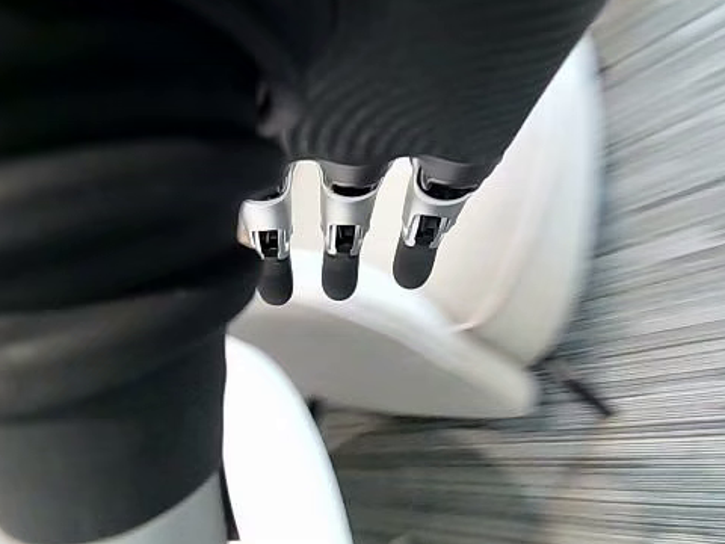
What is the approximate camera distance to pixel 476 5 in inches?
2.15

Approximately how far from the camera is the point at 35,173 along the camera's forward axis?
0.130ft

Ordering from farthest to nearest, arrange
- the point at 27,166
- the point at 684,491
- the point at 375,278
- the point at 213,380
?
the point at 684,491
the point at 375,278
the point at 213,380
the point at 27,166

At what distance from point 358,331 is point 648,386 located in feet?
1.477

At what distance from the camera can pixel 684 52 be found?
0.838m

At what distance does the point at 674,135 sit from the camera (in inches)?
31.02

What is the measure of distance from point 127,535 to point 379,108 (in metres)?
0.069

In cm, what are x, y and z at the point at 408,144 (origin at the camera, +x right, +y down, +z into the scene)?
(0.7, -2.0, 7.8)

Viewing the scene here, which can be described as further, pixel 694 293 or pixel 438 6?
pixel 694 293

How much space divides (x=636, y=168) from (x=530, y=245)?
1.441 feet

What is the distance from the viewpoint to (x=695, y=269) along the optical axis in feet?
2.219

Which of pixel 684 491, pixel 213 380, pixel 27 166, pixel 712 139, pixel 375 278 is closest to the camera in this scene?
pixel 27 166

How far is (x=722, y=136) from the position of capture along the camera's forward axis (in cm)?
73.3

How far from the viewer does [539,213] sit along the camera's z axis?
489 millimetres

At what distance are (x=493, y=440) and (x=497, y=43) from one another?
798 millimetres

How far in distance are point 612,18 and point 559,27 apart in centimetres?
112.3

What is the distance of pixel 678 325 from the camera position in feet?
2.161

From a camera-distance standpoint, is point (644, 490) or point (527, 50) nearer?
point (527, 50)

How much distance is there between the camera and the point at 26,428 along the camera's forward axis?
1.86 inches

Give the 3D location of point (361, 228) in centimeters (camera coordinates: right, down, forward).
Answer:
(-0.1, -1.3, 14.3)

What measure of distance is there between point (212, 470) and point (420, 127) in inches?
2.39

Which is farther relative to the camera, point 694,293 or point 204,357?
point 694,293

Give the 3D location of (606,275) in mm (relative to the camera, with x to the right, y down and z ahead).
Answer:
(378, 9, 762)
